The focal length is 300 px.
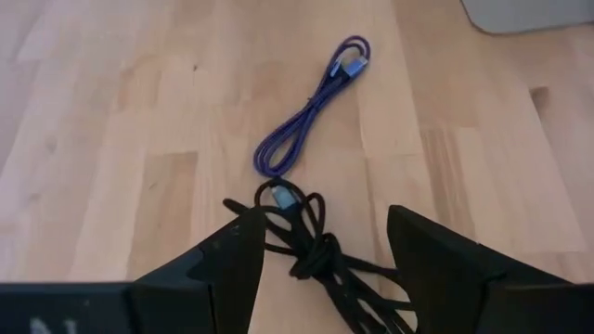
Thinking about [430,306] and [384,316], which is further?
[384,316]

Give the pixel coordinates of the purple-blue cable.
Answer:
(311,117)

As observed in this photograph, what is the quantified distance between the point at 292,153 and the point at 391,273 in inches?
4.60

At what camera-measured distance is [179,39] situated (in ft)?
1.036

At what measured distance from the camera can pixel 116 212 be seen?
249 millimetres

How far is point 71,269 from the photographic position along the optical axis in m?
0.235

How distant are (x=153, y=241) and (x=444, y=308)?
223mm

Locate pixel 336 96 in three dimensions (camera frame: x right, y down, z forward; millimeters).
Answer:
(33, -64, 266)

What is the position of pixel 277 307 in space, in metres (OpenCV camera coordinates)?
(-0.015, 0.095, 0.207)

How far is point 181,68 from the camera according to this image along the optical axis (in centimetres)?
30.0

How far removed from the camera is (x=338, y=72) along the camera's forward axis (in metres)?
0.267

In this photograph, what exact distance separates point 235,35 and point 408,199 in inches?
9.18

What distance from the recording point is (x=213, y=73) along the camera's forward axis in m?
0.293

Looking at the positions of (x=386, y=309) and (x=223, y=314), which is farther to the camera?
(x=386, y=309)

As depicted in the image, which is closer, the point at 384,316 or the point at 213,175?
the point at 384,316

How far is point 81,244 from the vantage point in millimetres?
242

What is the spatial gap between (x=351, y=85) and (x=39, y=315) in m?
0.261

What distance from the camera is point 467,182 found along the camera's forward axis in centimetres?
22.3
